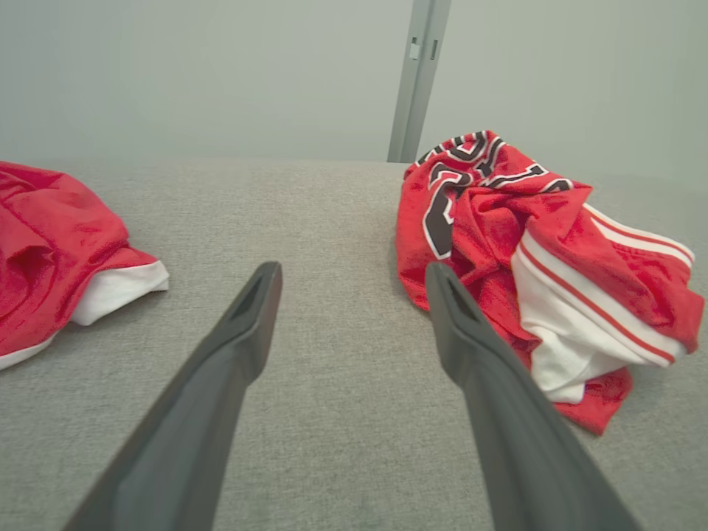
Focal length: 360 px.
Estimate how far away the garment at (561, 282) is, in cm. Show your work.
Actual size ≈ 18.8 cm
Endpoints: (408, 168), (669, 364)
Apparent size = √((669 - 408)² + (364 - 168)²) = 326 px
Distance from the camera = focal length · actual size / apparent size = 360 · 18.8 / 326 = 20.8 cm
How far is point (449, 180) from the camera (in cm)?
24.0
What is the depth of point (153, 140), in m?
0.639
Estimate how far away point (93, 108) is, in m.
0.585
